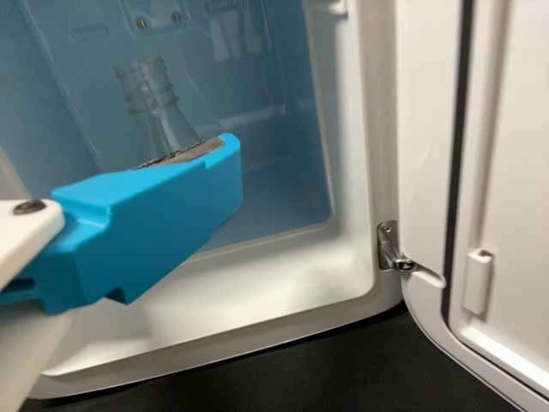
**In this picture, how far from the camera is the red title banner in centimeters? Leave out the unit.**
not in this picture

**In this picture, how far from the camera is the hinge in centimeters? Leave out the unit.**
21

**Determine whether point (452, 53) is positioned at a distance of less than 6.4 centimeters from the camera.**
no

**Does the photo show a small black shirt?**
no

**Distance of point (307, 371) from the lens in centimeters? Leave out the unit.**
24

